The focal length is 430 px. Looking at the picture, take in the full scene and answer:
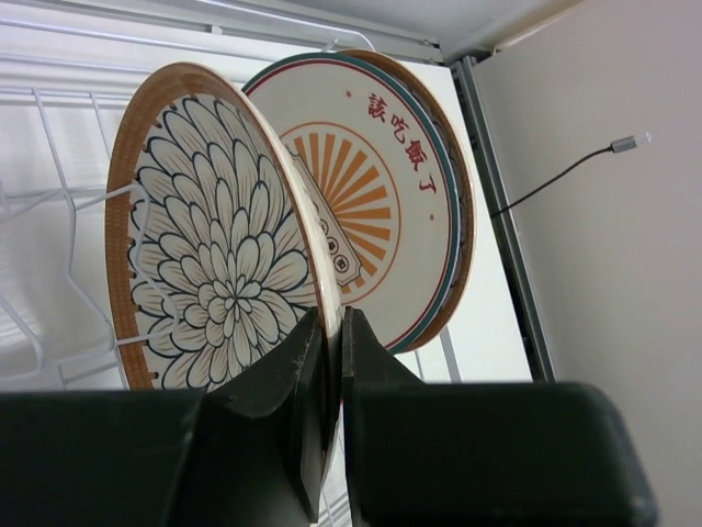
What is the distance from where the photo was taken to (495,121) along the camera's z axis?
866 millimetres

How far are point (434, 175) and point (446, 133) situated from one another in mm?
23

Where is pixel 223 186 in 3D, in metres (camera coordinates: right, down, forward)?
(-0.052, -0.031, 0.170)

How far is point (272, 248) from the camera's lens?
16.4 centimetres

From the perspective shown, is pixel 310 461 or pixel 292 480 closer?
pixel 292 480

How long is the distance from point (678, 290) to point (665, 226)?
11.1 cm

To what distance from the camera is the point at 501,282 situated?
671 mm

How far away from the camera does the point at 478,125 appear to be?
0.874 meters

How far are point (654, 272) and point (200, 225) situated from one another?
812 millimetres

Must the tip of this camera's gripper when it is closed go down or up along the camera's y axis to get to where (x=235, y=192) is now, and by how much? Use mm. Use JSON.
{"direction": "up", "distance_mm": 46}

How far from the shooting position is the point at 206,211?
0.590 feet

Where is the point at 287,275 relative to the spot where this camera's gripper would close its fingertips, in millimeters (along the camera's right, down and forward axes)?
(-19, -14, 13)

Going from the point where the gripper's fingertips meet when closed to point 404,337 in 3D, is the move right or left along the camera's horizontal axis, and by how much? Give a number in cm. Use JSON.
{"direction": "right", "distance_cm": 3.7}

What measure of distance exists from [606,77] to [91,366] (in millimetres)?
838

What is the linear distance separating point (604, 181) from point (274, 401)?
851 millimetres

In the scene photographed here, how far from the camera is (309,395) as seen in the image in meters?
0.083

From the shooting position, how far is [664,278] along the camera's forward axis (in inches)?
28.88

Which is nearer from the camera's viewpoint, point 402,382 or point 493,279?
point 402,382

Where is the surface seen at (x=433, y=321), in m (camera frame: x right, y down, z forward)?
(0.046, 0.034, 0.252)

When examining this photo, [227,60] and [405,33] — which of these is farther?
[405,33]

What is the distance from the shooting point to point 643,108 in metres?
0.700

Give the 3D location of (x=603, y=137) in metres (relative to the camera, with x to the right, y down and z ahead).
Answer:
(0.437, -0.221, 0.748)

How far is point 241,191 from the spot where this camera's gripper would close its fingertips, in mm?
61

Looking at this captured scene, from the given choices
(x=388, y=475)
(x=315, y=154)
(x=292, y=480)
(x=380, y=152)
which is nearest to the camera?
(x=388, y=475)

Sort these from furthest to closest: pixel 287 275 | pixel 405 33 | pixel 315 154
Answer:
pixel 405 33 → pixel 315 154 → pixel 287 275

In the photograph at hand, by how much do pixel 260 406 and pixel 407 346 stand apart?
20.5 centimetres

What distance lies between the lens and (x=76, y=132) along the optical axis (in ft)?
0.941
